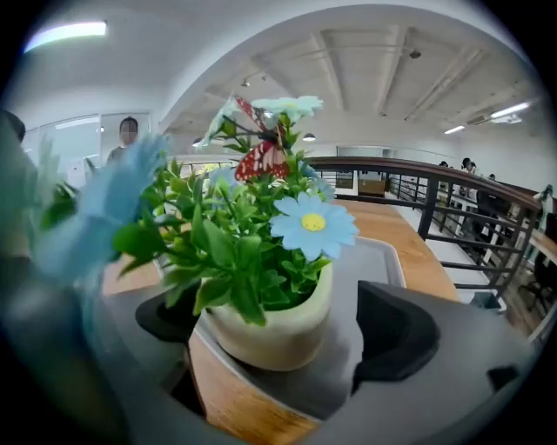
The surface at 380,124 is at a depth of 177 inches.
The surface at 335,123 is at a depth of 214 inches.
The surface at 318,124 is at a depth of 224 inches.
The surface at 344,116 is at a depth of 196 inches.
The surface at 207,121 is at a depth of 174 inches.
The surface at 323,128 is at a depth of 228 inches.
